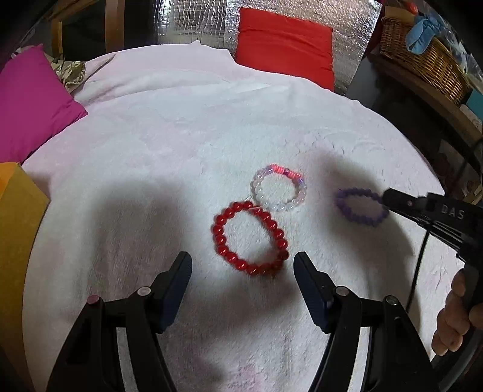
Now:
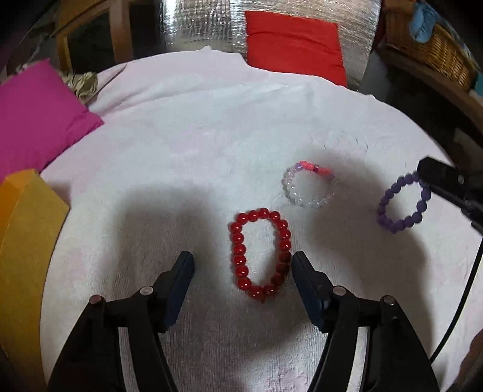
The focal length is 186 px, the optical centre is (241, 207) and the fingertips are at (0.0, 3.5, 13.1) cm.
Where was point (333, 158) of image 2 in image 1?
[306, 162]
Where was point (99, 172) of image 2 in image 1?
[78, 165]
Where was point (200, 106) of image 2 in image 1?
[181, 102]
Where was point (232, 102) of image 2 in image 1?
[212, 100]
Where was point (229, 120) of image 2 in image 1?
[207, 118]
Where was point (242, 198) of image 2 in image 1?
[211, 198]
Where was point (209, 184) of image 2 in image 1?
[180, 182]
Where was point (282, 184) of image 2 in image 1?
[251, 186]
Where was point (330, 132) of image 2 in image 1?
[306, 135]
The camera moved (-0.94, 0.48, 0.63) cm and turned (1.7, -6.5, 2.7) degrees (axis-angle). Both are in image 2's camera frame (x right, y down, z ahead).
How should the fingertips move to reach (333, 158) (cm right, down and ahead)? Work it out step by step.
Match in image 1: (306, 162)
Lens distortion: too large to triangulate
Depth by eye ≈ 18.5 cm
Right of the camera ≈ 10.3 cm
Down from the camera ≈ -5.5 cm
Offset = (right, down, depth) − fingertips = (10.3, -5.5, 18.5) − (0.0, 3.5, 13.1) = (10.3, -9.0, 5.4) cm
Would closing now pinch that exact spot? no
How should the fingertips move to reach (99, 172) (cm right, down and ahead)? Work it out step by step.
Match in image 1: (78, 165)
Lens distortion: too large to triangulate
Depth by eye ≈ 17.0 cm
Right of the camera ≈ -16.8 cm
Down from the camera ≈ -4.1 cm
Offset = (right, down, depth) − fingertips = (-16.8, -4.1, 17.0) − (0.0, 3.5, 13.1) = (-16.8, -7.6, 3.9) cm
Would closing now pinch that exact spot? no
